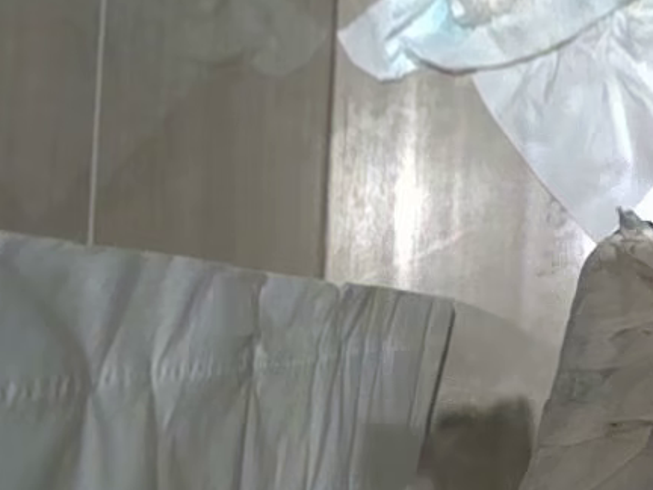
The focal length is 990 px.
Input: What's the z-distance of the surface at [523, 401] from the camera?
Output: approximately 61.3cm
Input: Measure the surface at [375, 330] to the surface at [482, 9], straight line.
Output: approximately 32.9cm
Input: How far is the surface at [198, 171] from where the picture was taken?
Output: approximately 46.9cm
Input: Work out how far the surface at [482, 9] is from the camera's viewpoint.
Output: approximately 63.2cm
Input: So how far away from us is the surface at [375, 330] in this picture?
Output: approximately 36.9cm
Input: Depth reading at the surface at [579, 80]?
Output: approximately 61.6cm
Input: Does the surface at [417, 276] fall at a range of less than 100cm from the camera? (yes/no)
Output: yes
